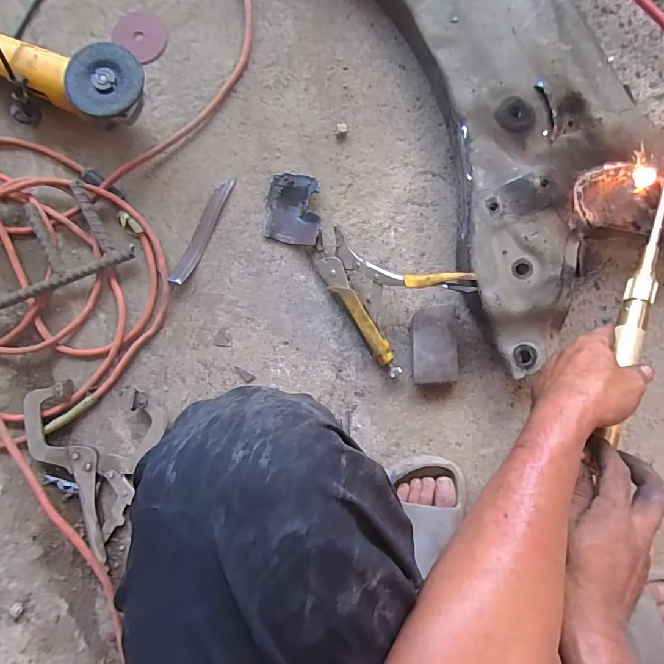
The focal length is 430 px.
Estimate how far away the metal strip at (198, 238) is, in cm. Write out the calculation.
Endpoints: (230, 179), (176, 285)
Real size: about 16.9 cm
Size in pixels = sqrt((230 - 176)^2 + (285 - 179)^2) = 119 px
Depth = focal length * real size / size in pixels = 430 * 16.9 / 119 = 61.1 cm
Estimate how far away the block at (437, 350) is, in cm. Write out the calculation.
Endpoints: (432, 305), (437, 385)
Real size: about 10.8 cm
Size in pixels = sqrt((437 - 432)^2 + (385 - 305)^2) = 80 px
Depth = focal length * real size / size in pixels = 430 * 10.8 / 80 = 58.0 cm
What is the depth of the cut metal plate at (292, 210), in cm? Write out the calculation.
Endpoints: (292, 173), (292, 245)
Real size: about 10.1 cm
Size in pixels = 245 - 173 = 72 px
Depth = focal length * real size / size in pixels = 430 * 10.1 / 72 = 60.3 cm
